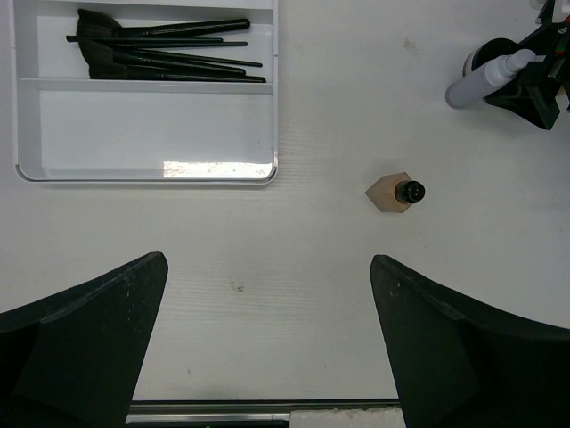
Q1. If the image were rotated 180 degrees, which side would the brushes at (171, 56) be on, left or right?
A1. Right.

Q2. Pulling the white tray at (142, 176) toward the side edge of the photo it's closest to: left or right?
A2. Left.

